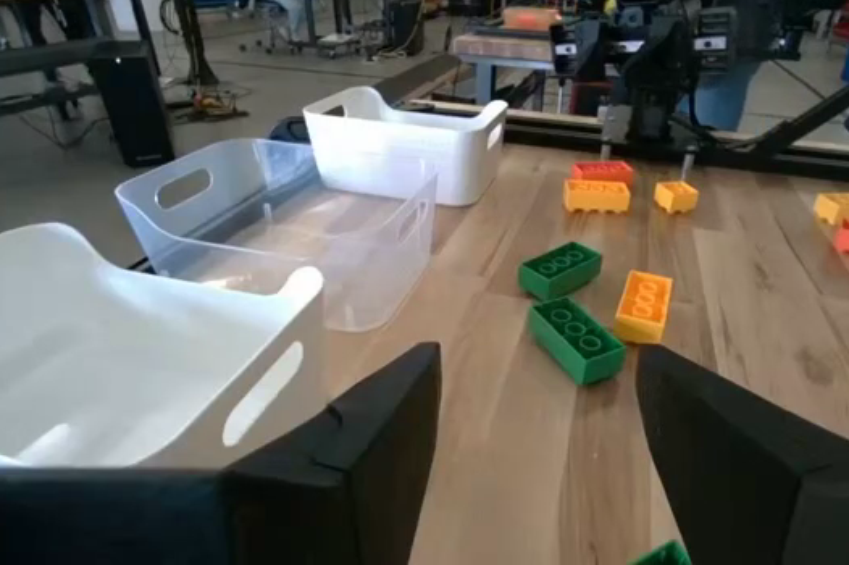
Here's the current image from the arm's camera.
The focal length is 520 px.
**Question:** Looking at this picture, how long is the green block at x=588, y=352? Use a full sentence.
**Answer:** In real life, the green block at x=588, y=352 is about 6.8 centimeters long.

**Question:** Can you estimate how far the green block at x=588, y=352 is from the white bin at x=455, y=142? Use a full sentence.
**Answer:** The estimated distance from the green block at x=588, y=352 to the white bin at x=455, y=142 is 27.1 centimeters.

**Question:** I need to know which is nearer the camera, the green block at x=588, y=352 or the white bin at x=455, y=142. Use a full sentence.
**Answer:** Weighing the green block at x=588, y=352 against the white bin at x=455, y=142 for camera distance, the nearer is the green block.

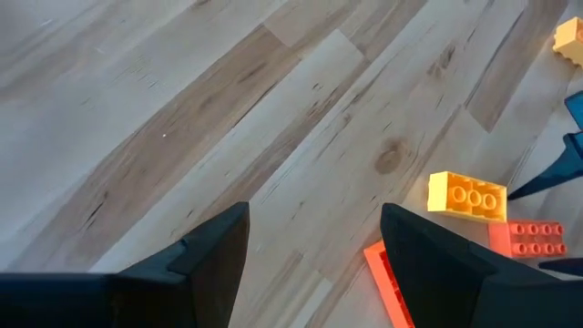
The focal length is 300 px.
**Question:** Looking at this picture, how long is the orange block at x=521, y=238? Use a full sentence.
**Answer:** In real life, the orange block at x=521, y=238 is about 6.4 centimeters long.

